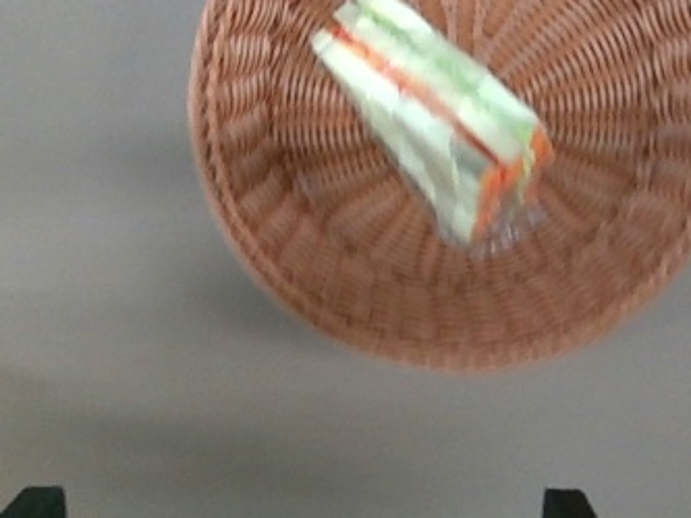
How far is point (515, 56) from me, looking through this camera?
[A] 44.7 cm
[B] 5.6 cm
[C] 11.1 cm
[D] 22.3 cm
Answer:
[A] 44.7 cm
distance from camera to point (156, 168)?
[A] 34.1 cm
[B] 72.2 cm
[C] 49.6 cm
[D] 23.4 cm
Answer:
[C] 49.6 cm
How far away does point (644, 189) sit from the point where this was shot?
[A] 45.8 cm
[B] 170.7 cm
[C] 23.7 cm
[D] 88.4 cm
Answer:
[A] 45.8 cm
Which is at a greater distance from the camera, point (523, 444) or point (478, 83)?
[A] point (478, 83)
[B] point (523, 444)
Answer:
[B] point (523, 444)
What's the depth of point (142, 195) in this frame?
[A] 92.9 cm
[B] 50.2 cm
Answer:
[B] 50.2 cm
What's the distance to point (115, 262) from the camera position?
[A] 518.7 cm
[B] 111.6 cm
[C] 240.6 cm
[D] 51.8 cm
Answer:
[D] 51.8 cm
